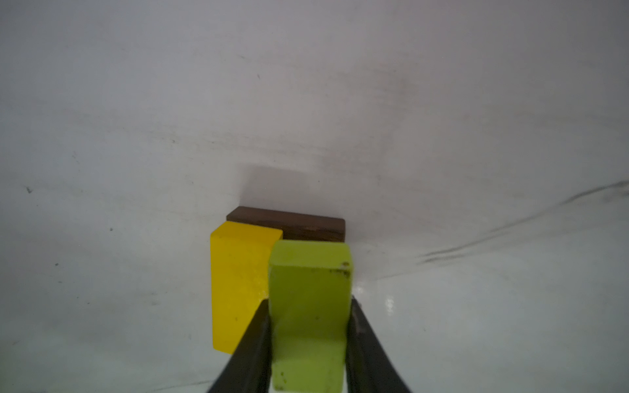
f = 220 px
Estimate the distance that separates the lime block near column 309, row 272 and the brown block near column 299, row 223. About 0.04 m, straight-line.
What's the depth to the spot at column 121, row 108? 0.12 m.
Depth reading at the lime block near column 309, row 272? It's 0.07 m away.
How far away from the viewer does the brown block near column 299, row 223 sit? Its depth is about 0.11 m.
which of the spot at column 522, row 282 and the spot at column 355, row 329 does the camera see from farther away The more distant is the spot at column 522, row 282.
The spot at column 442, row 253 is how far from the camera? The spot at column 442, row 253 sits about 0.11 m away.
